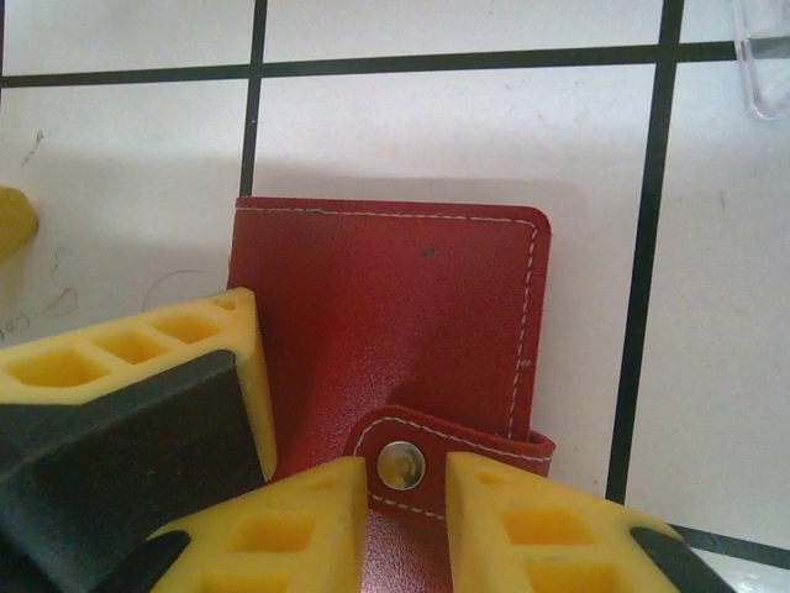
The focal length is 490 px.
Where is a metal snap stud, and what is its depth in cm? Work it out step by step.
Pixel: (401, 462)
Edge pixels: (377, 465), (425, 465)
Size in pixels = 425 − 377 = 48 px
Real size ≈ 1.0 cm
Distance from the camera = focal length × real size / size in pixels = 490 × 1.0 / 48 = 10.2 cm
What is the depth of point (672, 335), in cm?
10.2
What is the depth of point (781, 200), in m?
0.095
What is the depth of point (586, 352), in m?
0.107
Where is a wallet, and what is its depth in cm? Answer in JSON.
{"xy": [401, 308], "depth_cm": 10.5}
